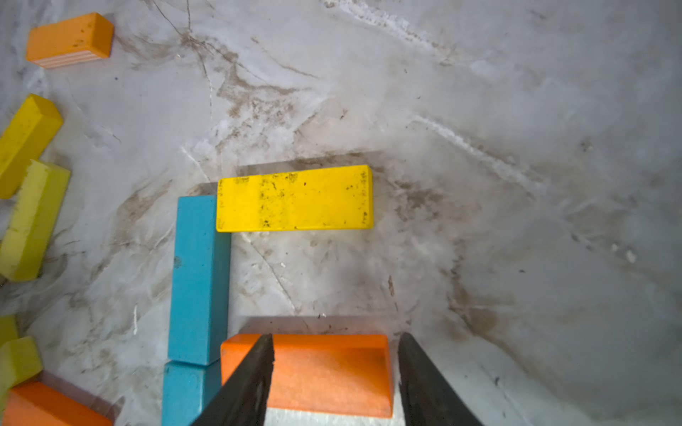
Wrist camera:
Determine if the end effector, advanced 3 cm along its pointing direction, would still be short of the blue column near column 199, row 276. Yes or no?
Yes.
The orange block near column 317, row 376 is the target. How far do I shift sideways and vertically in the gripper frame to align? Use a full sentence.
To center the orange block near column 317, row 376 on the tool axis, the gripper moves 1.0 cm to the left and 2.8 cm down.
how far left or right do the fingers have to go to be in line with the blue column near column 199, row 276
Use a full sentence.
The left-right offset of the blue column near column 199, row 276 with respect to the end effector is 7.9 cm to the left.
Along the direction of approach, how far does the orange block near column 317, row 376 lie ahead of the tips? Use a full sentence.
The approach depth from the fingertips to the orange block near column 317, row 376 is about 0.6 cm.
